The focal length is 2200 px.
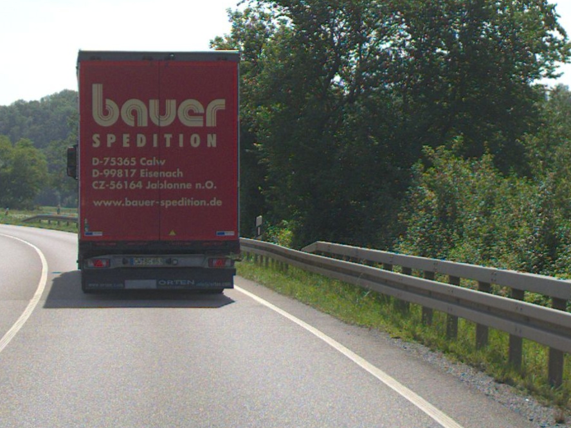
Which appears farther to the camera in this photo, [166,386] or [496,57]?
[496,57]

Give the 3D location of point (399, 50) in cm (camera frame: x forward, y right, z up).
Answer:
(5750, 297, 423)

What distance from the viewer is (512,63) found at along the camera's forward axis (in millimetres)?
56984

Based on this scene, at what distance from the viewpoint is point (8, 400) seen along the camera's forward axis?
1628 cm

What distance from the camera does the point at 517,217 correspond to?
142 feet

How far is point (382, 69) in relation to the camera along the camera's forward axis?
5727cm

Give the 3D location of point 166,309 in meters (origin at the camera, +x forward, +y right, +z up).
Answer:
(29.47, -1.59, -1.27)

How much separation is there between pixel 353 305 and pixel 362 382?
38.5 feet

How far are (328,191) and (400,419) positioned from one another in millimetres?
45553

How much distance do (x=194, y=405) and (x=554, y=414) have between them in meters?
2.57

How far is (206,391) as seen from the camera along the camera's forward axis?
17103mm

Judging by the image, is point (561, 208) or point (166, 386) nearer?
point (166, 386)

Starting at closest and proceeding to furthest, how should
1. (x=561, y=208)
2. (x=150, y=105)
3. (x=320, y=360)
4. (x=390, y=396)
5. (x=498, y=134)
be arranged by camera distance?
(x=390, y=396)
(x=320, y=360)
(x=150, y=105)
(x=561, y=208)
(x=498, y=134)

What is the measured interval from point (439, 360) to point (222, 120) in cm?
1422

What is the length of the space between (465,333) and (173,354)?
4654 mm

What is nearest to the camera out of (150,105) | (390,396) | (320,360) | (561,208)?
(390,396)

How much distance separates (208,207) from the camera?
1340 inches

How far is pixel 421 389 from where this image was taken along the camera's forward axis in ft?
56.8

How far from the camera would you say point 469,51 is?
58.9 meters

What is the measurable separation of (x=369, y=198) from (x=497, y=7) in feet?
20.7

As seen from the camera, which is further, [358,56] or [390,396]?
[358,56]

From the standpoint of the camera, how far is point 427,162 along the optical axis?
57334mm

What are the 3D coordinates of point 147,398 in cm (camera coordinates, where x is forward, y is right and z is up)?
(1639, -103, -137)
